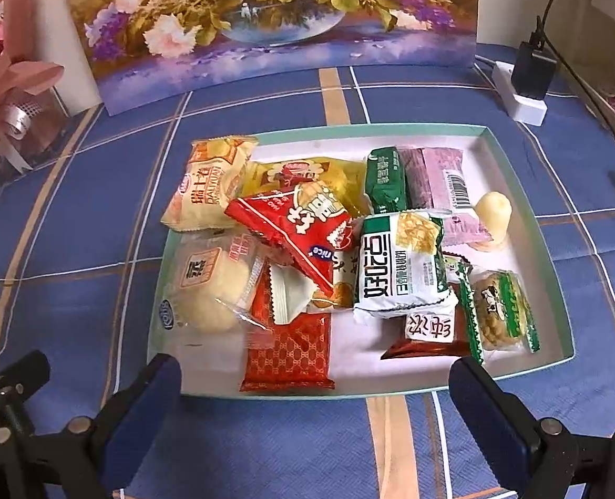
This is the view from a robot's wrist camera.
Q: depth of point (x=296, y=153)
A rough figure will do.
A: Around 12 inches.
Q: distance camera point (x=572, y=211)
A rough figure will do.
A: 10 inches from the camera.
Q: Find the distance between the tray near (x=513, y=191) and the camera. A rough figure will do.
A: 9 inches.
